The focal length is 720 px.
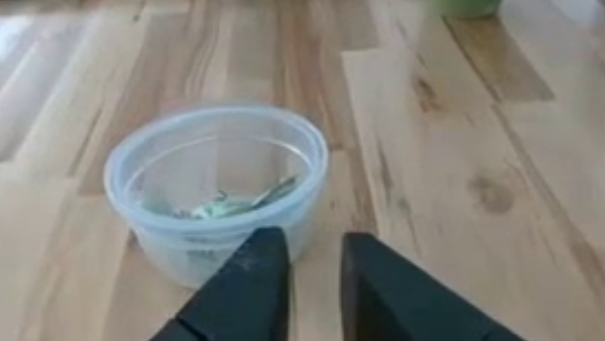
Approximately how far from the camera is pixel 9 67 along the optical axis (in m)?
0.586

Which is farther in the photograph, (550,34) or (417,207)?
(550,34)

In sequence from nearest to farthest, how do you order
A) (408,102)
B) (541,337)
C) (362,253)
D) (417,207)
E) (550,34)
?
(362,253) → (541,337) → (417,207) → (408,102) → (550,34)

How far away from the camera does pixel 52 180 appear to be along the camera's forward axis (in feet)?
1.432

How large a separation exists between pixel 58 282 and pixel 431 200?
0.200 metres

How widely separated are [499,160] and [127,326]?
23.0 centimetres

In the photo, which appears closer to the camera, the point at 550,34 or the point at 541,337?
the point at 541,337

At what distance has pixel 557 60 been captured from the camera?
1.727 feet

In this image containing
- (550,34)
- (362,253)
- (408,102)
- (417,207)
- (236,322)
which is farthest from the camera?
(550,34)

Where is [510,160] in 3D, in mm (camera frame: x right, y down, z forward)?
(120, -6, 424)

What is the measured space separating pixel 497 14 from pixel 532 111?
167mm

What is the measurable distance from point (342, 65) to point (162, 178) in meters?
0.216

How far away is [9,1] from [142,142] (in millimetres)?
460

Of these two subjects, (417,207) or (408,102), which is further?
(408,102)

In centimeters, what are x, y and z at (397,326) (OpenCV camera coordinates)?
(1.0, 1.6, 7.7)

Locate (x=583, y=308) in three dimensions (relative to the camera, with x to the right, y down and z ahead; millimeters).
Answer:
(123, 60, 324)

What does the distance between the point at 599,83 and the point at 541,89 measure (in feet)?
0.131

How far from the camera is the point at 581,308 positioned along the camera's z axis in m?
0.324

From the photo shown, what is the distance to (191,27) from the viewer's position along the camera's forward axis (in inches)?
24.71

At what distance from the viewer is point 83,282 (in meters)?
0.358

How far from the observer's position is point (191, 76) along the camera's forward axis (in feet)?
1.787

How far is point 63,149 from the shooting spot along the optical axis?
0.467m

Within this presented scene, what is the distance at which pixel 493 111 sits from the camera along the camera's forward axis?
0.472 metres
